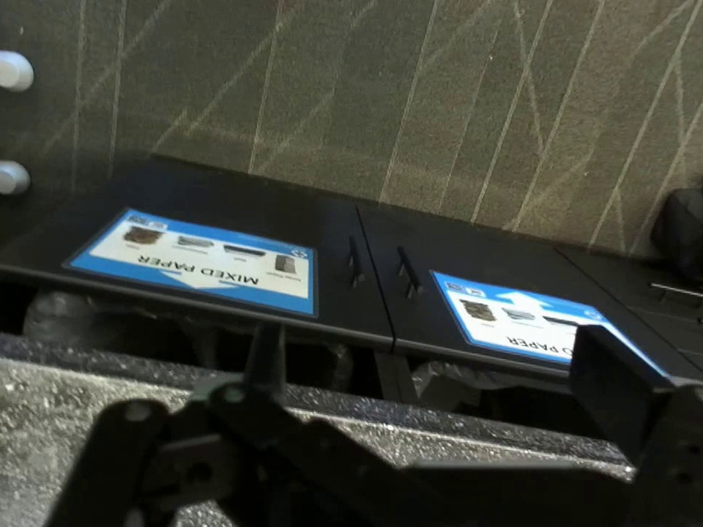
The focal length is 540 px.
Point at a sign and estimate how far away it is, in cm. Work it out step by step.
Pixel: (158, 251)
Edges: (98, 238), (315, 281)
Size in pixels = √((315 - 98)² + (281 - 238)²) = 221 px
Actual size ≈ 28.1 cm
Depth = focal length · actual size / size in pixels = 540 · 28.1 / 221 = 68.7 cm
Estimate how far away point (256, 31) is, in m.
1.118
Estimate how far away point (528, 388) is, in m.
0.649
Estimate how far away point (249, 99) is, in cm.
117.1
